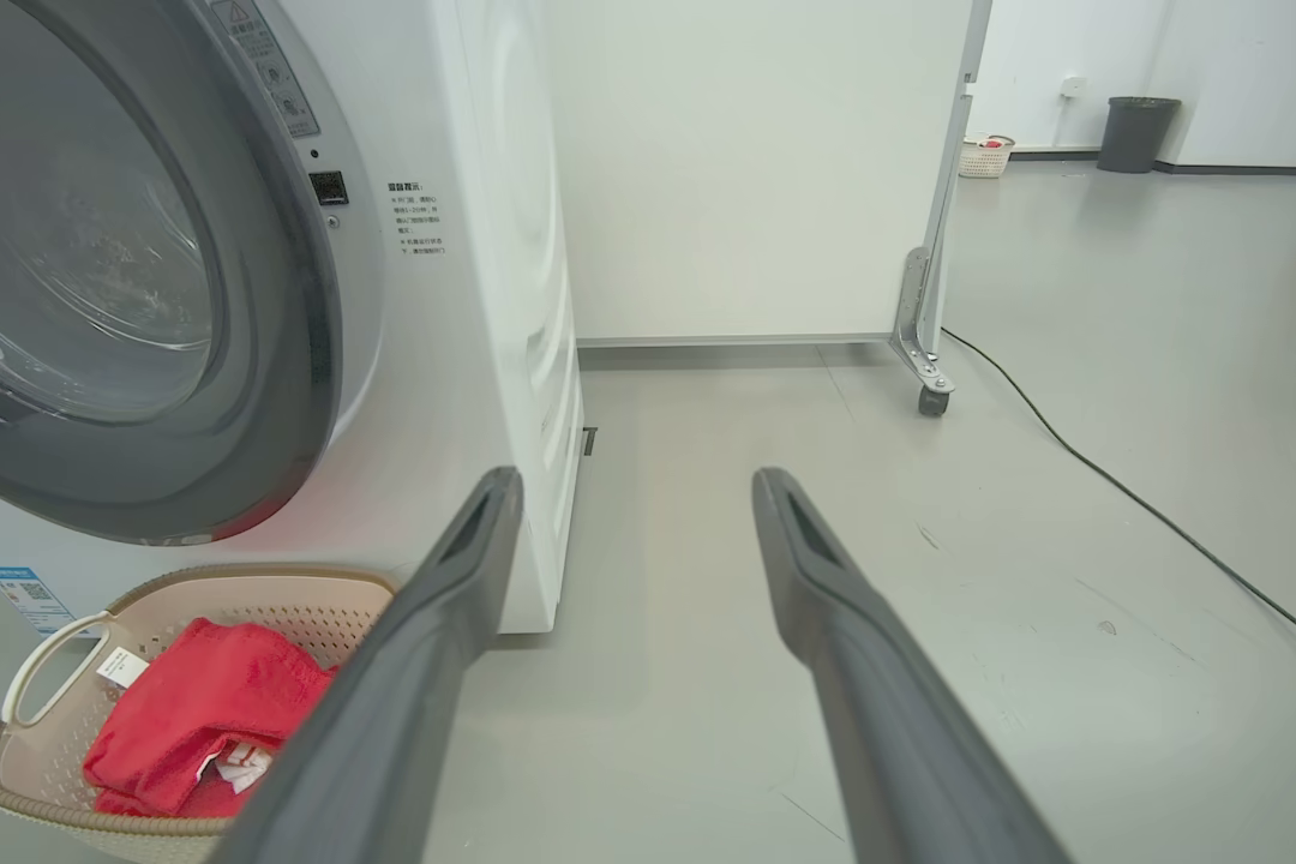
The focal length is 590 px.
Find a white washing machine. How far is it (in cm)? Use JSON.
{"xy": [281, 280], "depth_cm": 30.9}
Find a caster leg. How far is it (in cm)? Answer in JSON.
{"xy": [931, 400], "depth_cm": 91.6}
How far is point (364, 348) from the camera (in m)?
0.419
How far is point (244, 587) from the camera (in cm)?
52.4
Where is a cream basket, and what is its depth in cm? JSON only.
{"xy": [318, 604], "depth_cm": 53.0}
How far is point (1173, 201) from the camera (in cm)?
209.6
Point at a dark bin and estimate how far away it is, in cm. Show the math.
Pixel: (1139, 115)
Opposite edges: (1105, 128), (1163, 139)
Apparent size = √((1163 − 1105)² + (139 − 128)²) = 59 px
Physical size ≈ 25.3 cm
Distance from the camera = focal length × physical size ÷ apparent size = 590 × 25.3 ÷ 59 = 253.0 cm
